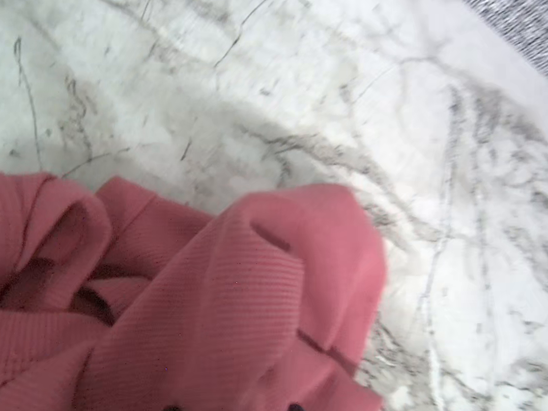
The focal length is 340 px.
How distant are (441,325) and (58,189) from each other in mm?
224

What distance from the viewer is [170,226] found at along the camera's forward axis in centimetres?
13.8

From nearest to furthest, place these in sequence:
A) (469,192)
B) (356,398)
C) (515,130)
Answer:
(356,398)
(469,192)
(515,130)

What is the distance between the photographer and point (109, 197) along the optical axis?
0.134 meters

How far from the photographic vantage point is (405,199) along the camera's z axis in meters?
0.236

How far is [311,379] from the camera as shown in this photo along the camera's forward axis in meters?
0.111

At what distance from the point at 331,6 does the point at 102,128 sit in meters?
0.174

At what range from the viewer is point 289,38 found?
225 millimetres

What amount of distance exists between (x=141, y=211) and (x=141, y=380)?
0.066 metres

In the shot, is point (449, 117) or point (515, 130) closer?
point (449, 117)

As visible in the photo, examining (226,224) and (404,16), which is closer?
(226,224)

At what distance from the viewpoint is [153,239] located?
134mm

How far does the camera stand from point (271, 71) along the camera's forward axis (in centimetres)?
21.2

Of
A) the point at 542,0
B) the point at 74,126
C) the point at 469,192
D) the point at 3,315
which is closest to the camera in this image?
the point at 3,315

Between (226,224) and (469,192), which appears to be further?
(469,192)

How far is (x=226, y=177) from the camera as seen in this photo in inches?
7.19

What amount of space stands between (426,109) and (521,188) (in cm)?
9.9

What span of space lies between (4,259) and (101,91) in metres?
0.094

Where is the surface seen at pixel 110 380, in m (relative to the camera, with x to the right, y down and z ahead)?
(-0.048, 0.048, 0.092)

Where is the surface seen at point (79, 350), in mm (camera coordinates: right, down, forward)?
(-58, 41, 93)

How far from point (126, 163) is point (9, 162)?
5.0cm

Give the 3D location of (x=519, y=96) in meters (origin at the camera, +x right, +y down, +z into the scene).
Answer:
(0.199, -0.082, 0.318)

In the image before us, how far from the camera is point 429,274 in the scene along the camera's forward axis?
0.229 m
